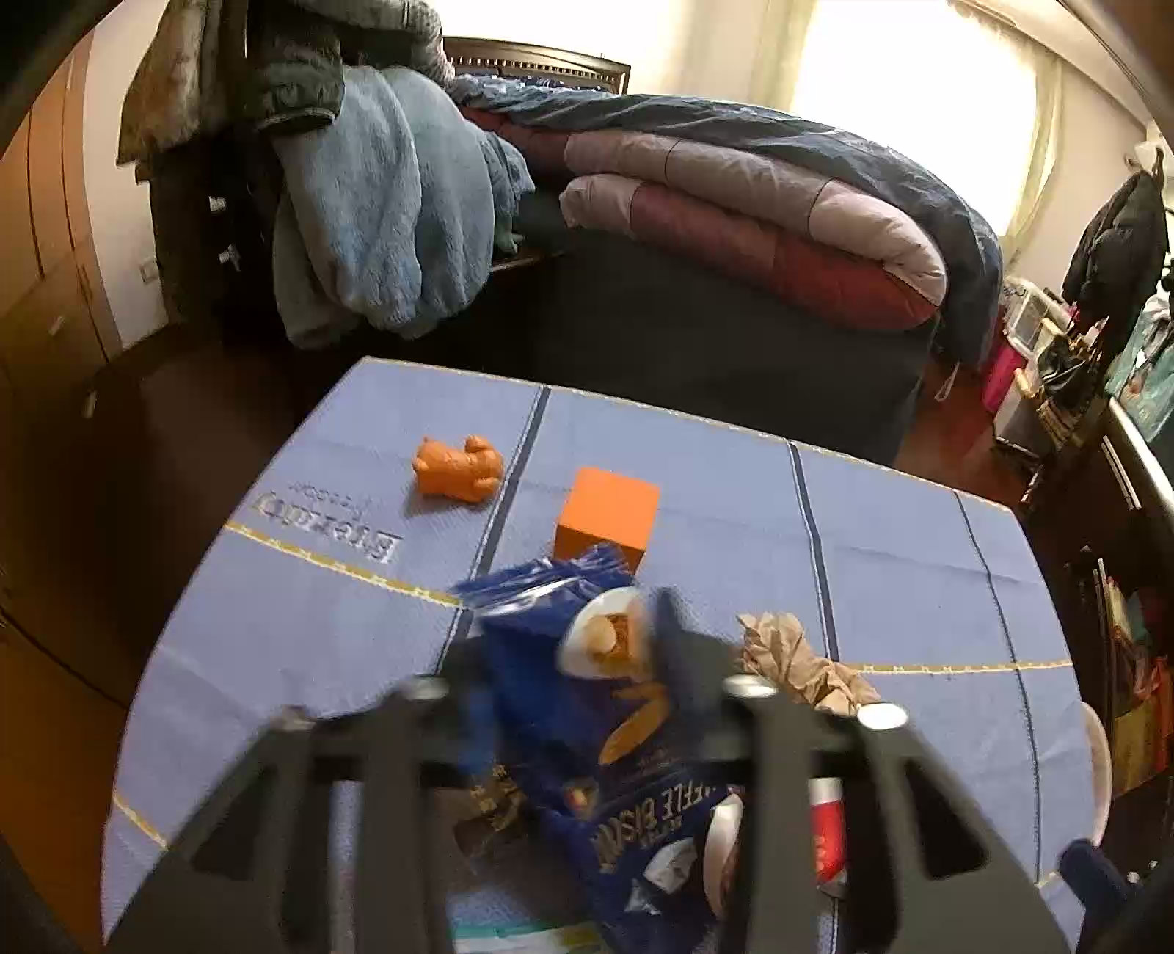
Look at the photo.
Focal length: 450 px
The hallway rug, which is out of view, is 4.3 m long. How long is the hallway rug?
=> 4.3 m
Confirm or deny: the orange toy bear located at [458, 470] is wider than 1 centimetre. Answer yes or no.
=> Yes
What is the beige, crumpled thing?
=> Crumpled paper
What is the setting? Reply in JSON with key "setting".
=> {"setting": "bedroom"}
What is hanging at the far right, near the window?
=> It is a dark jacket.
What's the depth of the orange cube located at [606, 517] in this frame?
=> 17.5 centimetres
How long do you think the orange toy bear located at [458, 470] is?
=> 4.4 centimetres
